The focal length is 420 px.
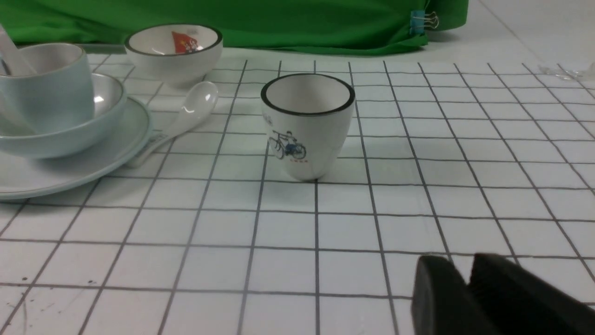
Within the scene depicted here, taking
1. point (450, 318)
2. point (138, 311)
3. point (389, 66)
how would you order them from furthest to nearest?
1. point (389, 66)
2. point (138, 311)
3. point (450, 318)

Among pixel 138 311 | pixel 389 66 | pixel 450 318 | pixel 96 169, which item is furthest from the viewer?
pixel 389 66

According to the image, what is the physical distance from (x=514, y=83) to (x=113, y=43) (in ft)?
1.90

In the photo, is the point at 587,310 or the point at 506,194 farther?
the point at 506,194

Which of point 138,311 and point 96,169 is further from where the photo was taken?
point 96,169

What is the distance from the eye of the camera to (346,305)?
0.902 ft

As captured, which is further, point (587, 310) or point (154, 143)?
point (154, 143)

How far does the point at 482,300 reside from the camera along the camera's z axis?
0.11 metres

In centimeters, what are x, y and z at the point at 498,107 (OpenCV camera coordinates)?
(23.9, -7.7, 50.5)

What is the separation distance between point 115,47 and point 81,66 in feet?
0.93

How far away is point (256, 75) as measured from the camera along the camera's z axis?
54.0 cm

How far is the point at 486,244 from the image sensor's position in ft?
1.06

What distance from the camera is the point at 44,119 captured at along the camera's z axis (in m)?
0.36

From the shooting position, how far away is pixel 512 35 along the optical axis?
707mm

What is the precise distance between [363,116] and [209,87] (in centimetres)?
17.4

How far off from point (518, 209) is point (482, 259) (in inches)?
11.02

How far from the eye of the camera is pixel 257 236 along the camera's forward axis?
319 mm

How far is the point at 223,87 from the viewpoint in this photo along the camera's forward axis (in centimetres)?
50.8

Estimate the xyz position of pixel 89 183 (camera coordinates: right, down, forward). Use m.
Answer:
(-0.175, 0.010, 0.356)

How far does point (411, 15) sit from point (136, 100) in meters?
0.40

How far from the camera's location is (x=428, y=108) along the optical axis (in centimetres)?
49.6

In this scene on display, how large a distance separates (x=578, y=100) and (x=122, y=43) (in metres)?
0.64

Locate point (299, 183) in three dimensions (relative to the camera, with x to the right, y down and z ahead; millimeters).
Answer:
(1, 10, 372)
